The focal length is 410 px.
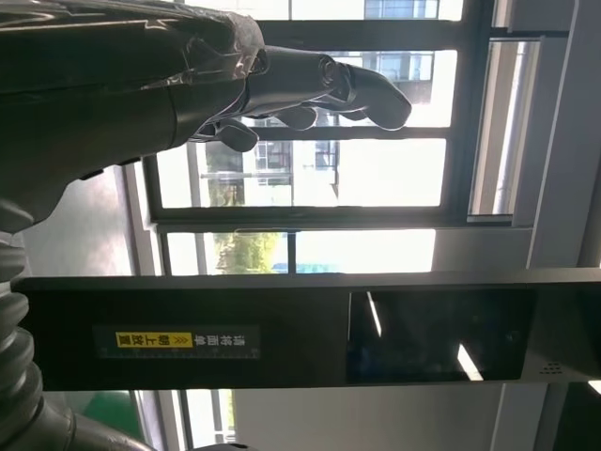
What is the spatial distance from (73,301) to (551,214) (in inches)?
94.50

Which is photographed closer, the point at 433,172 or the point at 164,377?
the point at 164,377

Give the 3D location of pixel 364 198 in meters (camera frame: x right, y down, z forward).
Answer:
(0.418, -0.174, 2.659)

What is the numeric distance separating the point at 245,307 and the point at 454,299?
0.231m

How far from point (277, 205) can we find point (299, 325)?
2272mm

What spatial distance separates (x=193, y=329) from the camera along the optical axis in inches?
18.55

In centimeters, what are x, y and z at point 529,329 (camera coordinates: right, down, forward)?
(25.5, 11.6, 45.2)

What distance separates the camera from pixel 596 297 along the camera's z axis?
1.435 ft

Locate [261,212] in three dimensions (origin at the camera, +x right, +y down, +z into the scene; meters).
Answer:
(-0.262, -0.085, 2.732)

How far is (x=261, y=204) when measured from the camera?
107.18 inches

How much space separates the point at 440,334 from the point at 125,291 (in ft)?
1.185

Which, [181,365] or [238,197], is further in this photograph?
[238,197]

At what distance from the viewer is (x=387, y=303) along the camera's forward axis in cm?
45.0

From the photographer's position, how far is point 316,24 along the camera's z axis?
7.689ft

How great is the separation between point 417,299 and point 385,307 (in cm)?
3.6

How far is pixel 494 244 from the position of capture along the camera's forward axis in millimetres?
2562

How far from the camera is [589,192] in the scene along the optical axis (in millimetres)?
2180

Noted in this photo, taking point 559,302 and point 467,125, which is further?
point 467,125

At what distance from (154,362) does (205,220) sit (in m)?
2.322

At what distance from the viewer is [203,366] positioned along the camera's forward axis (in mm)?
488

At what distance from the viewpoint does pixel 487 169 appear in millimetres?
2523
